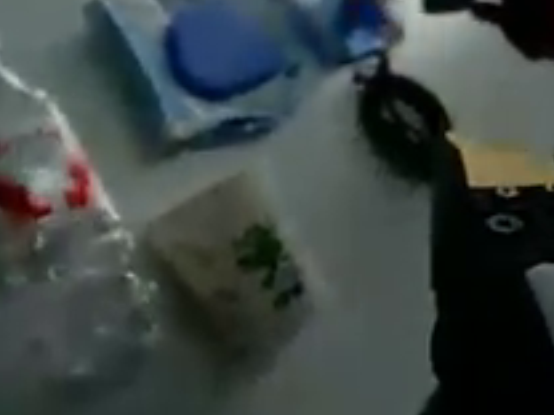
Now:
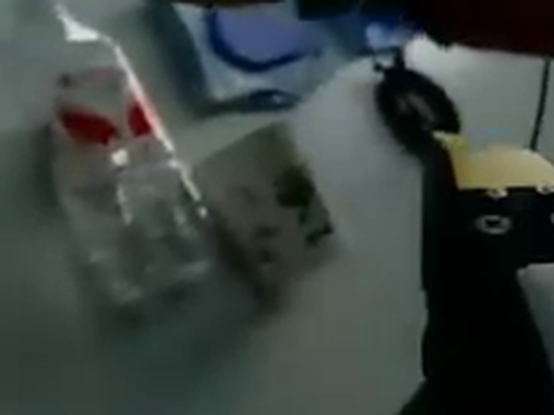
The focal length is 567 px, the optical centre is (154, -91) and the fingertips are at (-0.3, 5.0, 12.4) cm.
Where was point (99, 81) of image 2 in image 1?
[29, 146]
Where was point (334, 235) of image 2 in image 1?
[305, 292]
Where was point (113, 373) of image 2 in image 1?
out of view
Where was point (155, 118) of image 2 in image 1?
[96, 179]
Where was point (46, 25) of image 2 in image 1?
out of view
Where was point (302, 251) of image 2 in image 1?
[268, 314]
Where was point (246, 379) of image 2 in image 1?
out of view
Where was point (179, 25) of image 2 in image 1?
[131, 55]
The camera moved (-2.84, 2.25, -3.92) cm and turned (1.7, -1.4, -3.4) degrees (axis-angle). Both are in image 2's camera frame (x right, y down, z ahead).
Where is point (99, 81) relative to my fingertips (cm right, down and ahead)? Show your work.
Same point in image 1: (29, 146)
Lens distortion: too large to triangulate
Depth ≈ 25.7 cm
Right of the camera ≈ -2.6 cm
Down from the camera ≈ 8.1 cm
Offset = (right, down, depth) − fingertips = (-2.6, 8.1, 25.7) − (-0.3, 5.0, 12.4) = (-2.3, 3.1, 13.3) cm
Between the fingers? no
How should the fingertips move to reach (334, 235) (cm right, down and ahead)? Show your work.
Same point in image 1: (305, 292)
Lens distortion: too large to triangulate
Depth ≈ 24.2 cm
Right of the camera ≈ 9.1 cm
Down from the camera ≈ 16.5 cm
Offset = (right, down, depth) − fingertips = (9.1, 16.5, 24.2) − (-0.3, 5.0, 12.4) = (9.4, 11.5, 11.8) cm
Between the fingers? no
